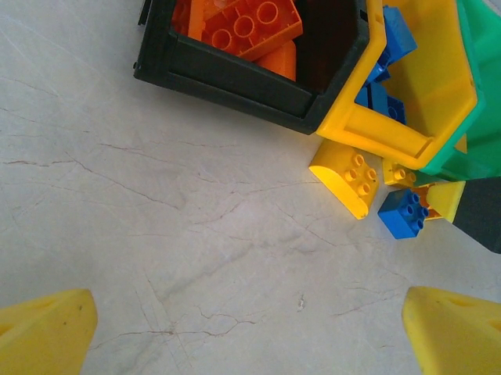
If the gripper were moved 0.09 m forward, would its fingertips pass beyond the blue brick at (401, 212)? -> no
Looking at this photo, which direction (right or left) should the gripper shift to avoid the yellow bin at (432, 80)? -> left
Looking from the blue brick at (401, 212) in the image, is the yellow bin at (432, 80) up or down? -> up
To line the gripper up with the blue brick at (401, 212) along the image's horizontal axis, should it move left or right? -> right
